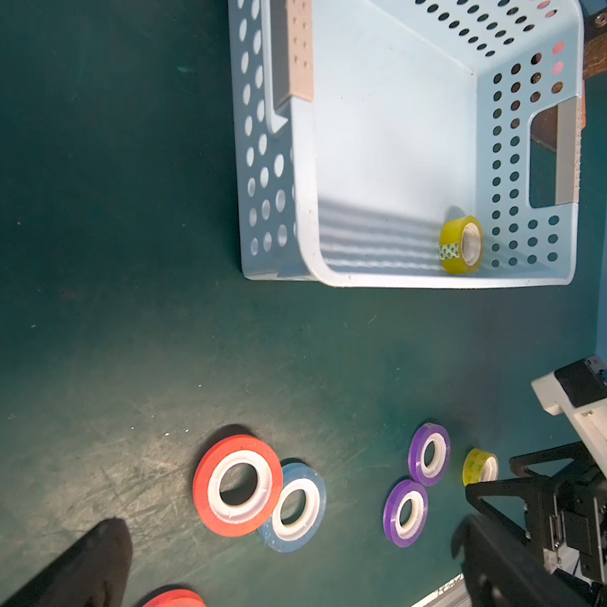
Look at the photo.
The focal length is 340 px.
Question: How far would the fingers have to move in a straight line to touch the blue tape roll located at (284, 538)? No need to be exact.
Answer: 16 centimeters.

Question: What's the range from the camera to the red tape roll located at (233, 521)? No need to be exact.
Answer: 20 centimeters.

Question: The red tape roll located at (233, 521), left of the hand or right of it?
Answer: Left.

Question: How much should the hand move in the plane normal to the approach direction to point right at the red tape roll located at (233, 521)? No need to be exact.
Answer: It's 4 centimeters to the left and 10 centimeters down.

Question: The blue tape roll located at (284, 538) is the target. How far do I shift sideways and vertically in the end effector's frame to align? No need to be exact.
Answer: Left by 1 centimeter and down by 14 centimeters.

